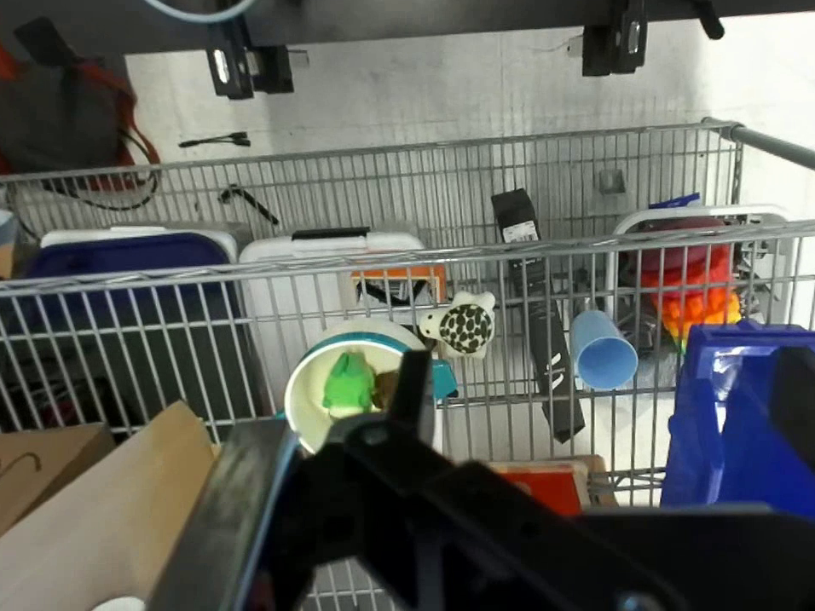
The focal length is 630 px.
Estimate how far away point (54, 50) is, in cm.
45.0
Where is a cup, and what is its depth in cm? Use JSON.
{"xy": [604, 351], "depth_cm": 53.6}
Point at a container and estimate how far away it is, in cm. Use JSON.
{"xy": [698, 458], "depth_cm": 50.0}
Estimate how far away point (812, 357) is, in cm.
14.7
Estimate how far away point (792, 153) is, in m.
0.944
